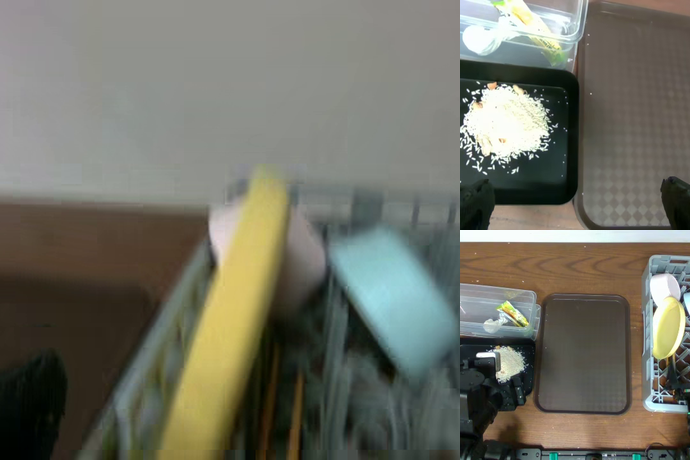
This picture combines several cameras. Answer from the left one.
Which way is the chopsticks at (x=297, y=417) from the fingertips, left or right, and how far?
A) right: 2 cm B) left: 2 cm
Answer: A
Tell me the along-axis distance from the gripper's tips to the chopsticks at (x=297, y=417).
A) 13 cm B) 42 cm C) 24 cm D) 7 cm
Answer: A
